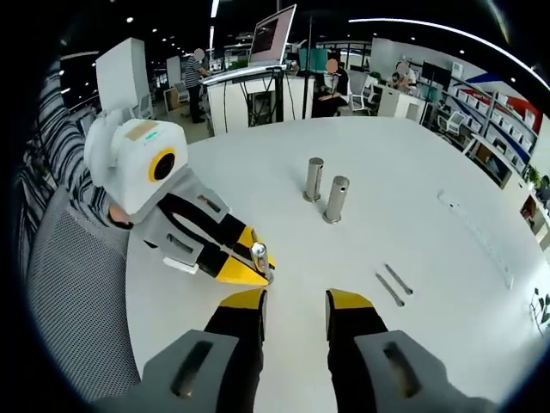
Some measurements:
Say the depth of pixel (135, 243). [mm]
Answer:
206 millimetres
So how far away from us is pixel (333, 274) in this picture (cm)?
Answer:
19.0 centimetres
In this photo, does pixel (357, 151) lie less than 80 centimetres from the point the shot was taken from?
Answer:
yep
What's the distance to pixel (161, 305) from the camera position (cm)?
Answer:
15.2 centimetres
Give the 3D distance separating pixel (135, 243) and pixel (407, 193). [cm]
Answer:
48.1 centimetres
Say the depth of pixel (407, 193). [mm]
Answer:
290 millimetres
